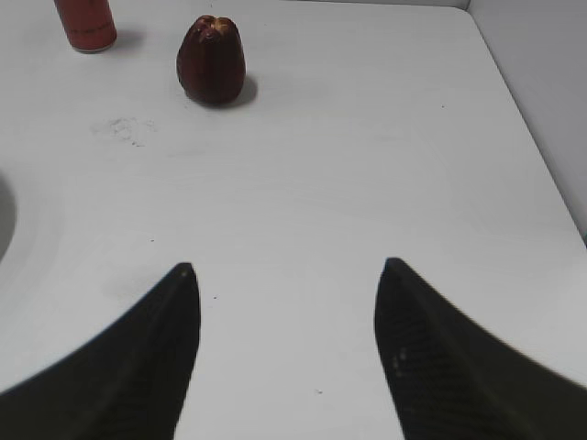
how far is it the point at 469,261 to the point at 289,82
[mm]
roughly 278 mm

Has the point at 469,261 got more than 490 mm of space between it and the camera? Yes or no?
no

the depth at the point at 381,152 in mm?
roughly 432 mm

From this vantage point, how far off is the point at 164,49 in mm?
roughly 546 mm

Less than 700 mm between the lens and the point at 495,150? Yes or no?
yes

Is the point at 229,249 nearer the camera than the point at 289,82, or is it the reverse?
the point at 229,249

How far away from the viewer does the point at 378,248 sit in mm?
roughly 363 mm

